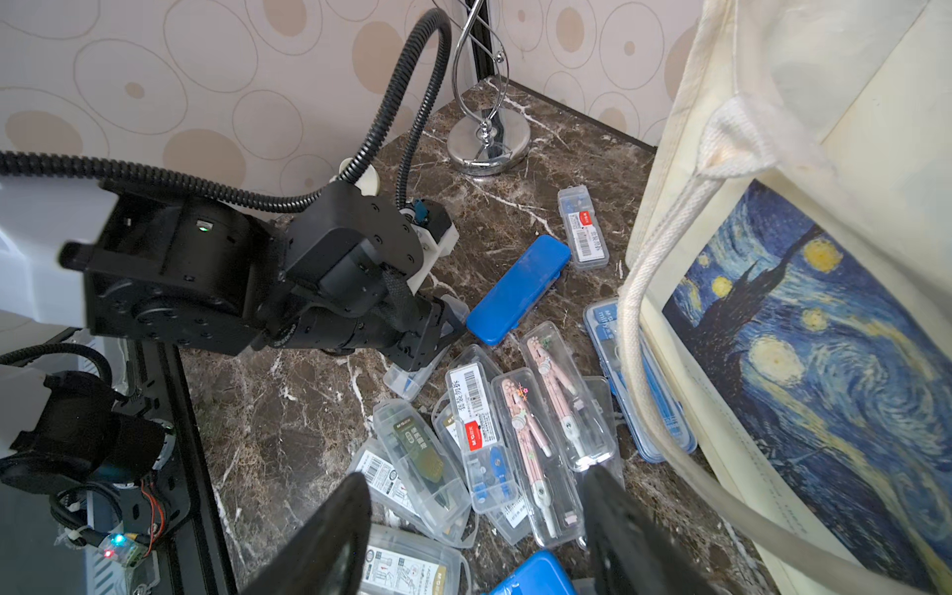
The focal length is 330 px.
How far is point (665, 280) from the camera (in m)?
0.29
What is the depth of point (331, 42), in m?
0.54
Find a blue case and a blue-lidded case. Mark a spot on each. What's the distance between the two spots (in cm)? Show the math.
Blue case: at (497, 315), depth ≈ 39.4 cm
Blue-lidded case: at (600, 313), depth ≈ 37.5 cm
Difference in the image plane ≈ 11.4 cm
Depth difference = 39.4 − 37.5 = 1.9 cm
Straight-line distance = √(difference in the image plane² + depth difference²) = √(11.4² + 1.9²) = 11.6 cm
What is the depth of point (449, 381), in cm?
34.3
